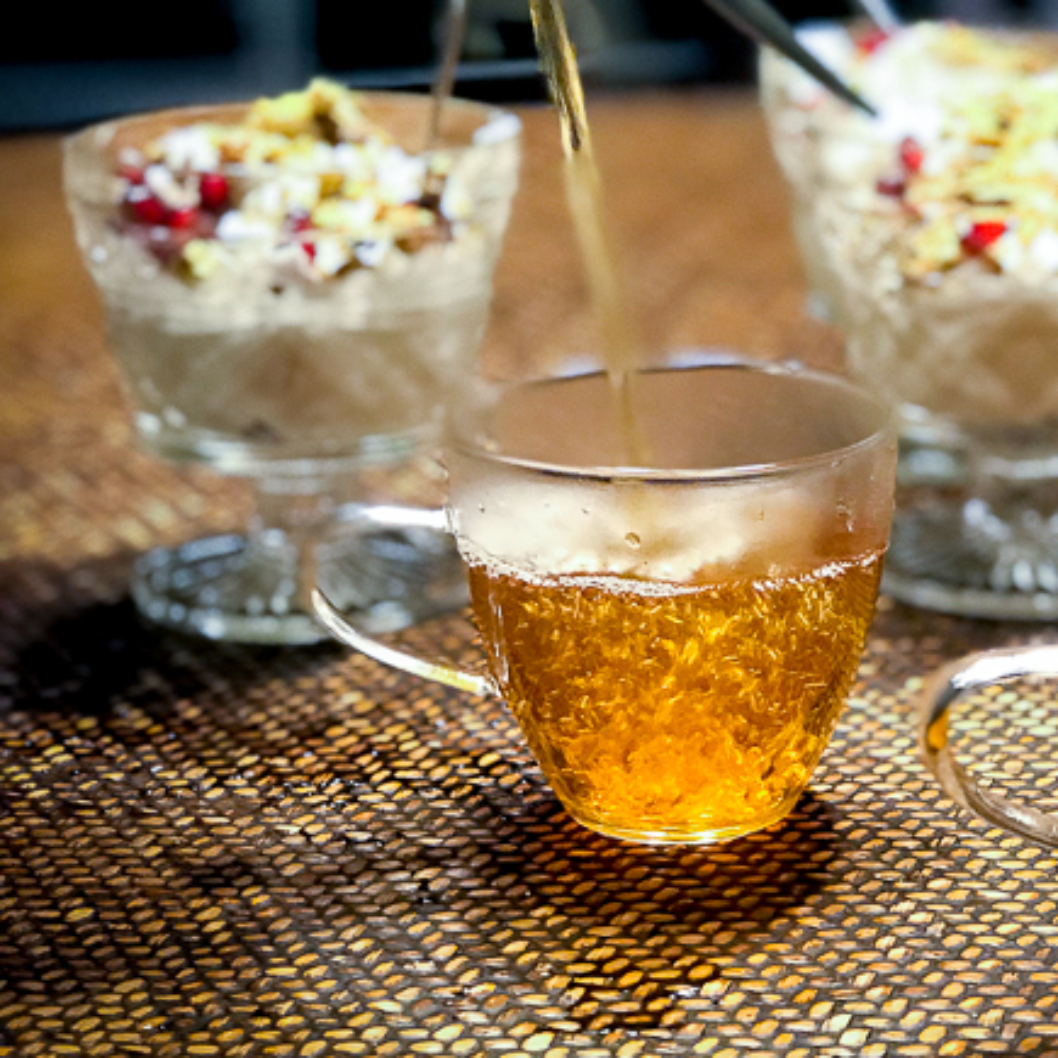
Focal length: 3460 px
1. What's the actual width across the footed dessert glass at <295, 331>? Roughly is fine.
8 centimeters
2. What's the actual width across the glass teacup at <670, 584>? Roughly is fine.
8 centimeters
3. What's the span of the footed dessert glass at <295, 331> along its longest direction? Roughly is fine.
12 centimeters
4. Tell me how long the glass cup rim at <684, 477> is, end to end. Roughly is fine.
8 centimeters
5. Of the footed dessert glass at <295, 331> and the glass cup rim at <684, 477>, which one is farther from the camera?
The footed dessert glass
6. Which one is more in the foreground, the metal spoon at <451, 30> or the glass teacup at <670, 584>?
The glass teacup
